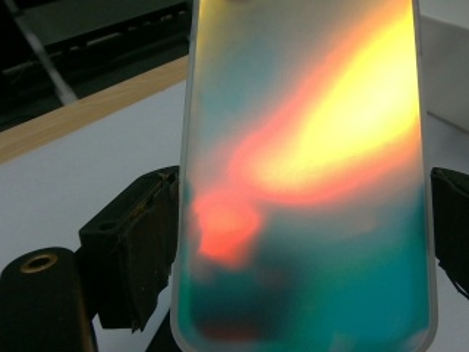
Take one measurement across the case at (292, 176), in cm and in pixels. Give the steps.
Real span ≈ 6.5 cm
Edge pixels: (181, 176), (425, 176)
Apparent span = 425 - 181 = 244 px
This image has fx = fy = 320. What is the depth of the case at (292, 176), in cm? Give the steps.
Depth = focal length · real span / apparent span = 320 · 6.5 / 244 = 8.5 cm
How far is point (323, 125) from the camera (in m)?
0.085
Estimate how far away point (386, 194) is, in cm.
8.3
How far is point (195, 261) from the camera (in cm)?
8.0
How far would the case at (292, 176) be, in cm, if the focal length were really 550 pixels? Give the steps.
Depth = focal length · real span / apparent span = 550 · 6.5 / 244 = 14.7 cm
